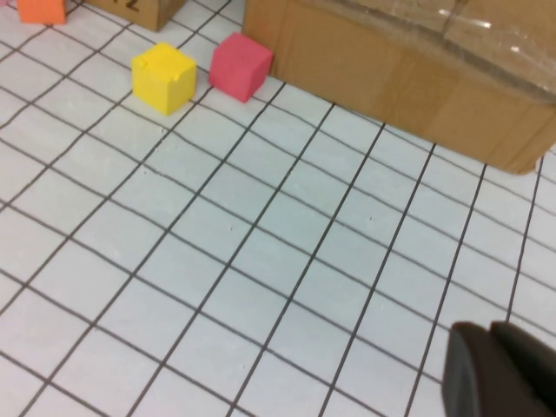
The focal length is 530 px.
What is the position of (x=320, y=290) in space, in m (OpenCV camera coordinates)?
(0.030, 0.048, 0.357)

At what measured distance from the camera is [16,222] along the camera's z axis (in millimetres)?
336

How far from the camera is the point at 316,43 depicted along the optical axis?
42.0 centimetres

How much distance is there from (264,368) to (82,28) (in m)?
0.32

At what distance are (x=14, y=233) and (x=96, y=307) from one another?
73 millimetres

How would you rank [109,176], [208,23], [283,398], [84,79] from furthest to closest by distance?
[208,23], [84,79], [109,176], [283,398]

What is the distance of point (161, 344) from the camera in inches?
12.33

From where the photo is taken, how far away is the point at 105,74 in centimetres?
42.2

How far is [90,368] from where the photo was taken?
297 millimetres

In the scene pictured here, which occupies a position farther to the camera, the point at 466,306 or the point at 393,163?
the point at 393,163

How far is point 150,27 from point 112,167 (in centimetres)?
14.9

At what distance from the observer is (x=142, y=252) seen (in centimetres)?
34.4

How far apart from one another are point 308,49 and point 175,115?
11.9cm

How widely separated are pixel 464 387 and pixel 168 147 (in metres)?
0.33

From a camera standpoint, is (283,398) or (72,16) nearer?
(283,398)

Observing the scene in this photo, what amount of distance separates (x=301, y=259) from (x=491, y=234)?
0.16m

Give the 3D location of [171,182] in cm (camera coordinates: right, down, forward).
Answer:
(-7.5, -2.7, 37.9)

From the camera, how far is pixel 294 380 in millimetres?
319

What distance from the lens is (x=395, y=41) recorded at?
393 millimetres

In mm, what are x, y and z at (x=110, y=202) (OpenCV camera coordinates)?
(-112, -12, 359)

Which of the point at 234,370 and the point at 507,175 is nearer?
the point at 234,370

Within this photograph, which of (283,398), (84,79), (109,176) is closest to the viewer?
(283,398)

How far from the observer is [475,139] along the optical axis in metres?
0.44
